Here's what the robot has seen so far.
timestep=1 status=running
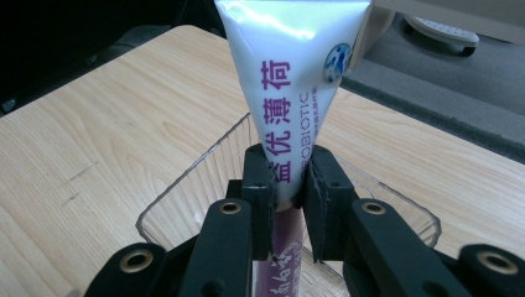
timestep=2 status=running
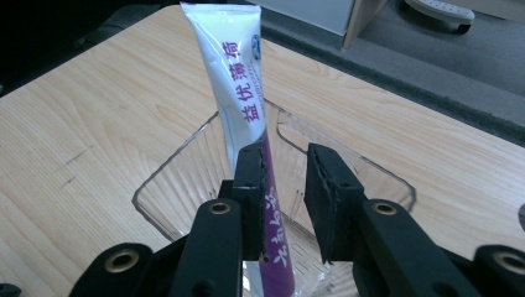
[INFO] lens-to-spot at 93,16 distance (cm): 133.1
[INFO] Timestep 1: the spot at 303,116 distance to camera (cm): 8.1
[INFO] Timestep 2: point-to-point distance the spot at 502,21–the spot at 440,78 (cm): 70.7
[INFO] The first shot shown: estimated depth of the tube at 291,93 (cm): 7.7
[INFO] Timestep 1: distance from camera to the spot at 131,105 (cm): 32.9
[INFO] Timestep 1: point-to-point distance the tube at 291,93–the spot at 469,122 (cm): 138.1
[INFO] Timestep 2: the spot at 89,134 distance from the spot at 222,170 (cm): 19.1
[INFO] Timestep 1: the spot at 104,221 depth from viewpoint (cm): 23.5
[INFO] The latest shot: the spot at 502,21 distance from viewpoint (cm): 150.3
